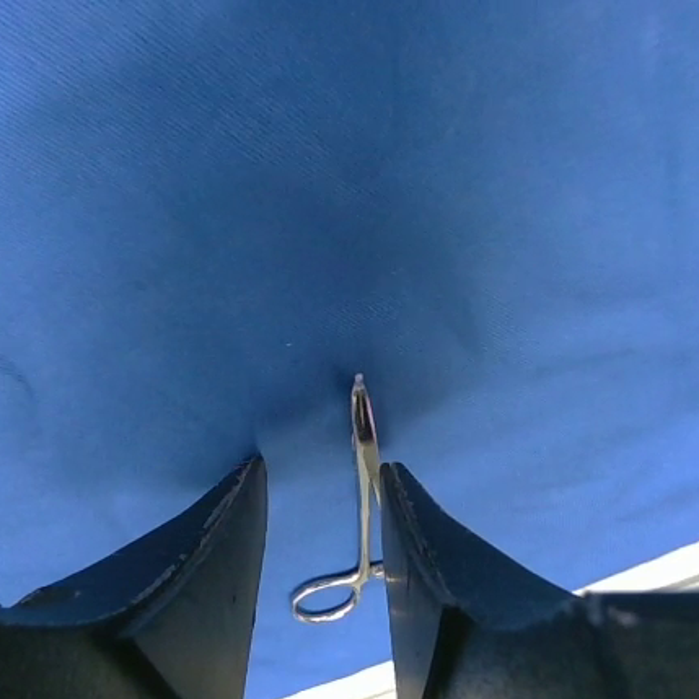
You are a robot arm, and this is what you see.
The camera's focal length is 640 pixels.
Query: Operator question: is the cloth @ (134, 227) on the right of the gripper?
Result: no
Query: What depth does the camera see the cloth at?
Result: 10 centimetres
